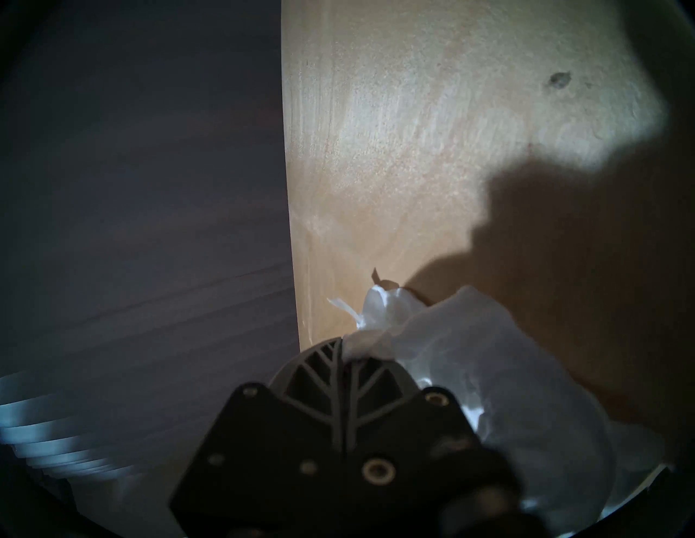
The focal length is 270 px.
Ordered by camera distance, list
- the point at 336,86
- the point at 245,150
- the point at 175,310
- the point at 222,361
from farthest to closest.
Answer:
1. the point at 222,361
2. the point at 175,310
3. the point at 245,150
4. the point at 336,86

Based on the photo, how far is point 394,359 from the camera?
100 mm

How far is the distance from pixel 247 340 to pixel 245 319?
0.491 ft

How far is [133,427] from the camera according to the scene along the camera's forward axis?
1141 mm

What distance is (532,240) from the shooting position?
0.068 metres

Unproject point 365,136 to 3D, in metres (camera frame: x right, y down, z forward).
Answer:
(0.010, -0.060, 0.118)

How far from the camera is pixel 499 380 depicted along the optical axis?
7.3 centimetres

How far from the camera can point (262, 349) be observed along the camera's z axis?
4.091 ft

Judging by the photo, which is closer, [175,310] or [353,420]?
[353,420]

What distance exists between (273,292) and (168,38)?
2.803 ft

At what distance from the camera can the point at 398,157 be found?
105 mm

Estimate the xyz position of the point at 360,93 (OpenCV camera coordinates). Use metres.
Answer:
(0.007, -0.077, 0.111)

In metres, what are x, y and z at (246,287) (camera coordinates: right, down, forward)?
(-0.361, 0.078, 0.965)

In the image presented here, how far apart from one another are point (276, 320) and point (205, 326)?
11.56 inches

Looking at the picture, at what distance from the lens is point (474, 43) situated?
0.202 ft

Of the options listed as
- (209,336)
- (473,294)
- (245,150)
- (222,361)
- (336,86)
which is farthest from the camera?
(222,361)

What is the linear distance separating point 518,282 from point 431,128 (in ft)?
0.190

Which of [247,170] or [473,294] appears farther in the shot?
[247,170]

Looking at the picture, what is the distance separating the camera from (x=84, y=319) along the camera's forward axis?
700 mm

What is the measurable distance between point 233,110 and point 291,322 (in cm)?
89.9

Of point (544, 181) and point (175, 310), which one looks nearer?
point (544, 181)

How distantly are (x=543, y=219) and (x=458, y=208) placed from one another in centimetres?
2.8

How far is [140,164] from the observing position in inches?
22.05
